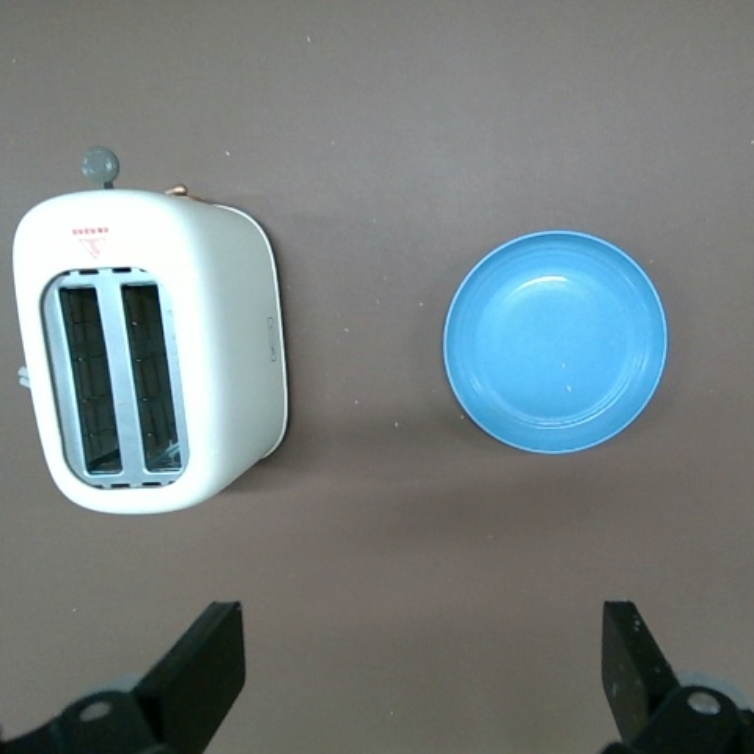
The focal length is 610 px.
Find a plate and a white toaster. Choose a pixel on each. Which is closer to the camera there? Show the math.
Plate: at (555, 325), depth ≈ 55.2 cm
White toaster: at (150, 294), depth ≈ 41.8 cm
Compare the depths: 41.8 < 55.2
Closer: white toaster
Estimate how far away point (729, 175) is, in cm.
53.7
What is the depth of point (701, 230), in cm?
54.5
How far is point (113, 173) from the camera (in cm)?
40.4
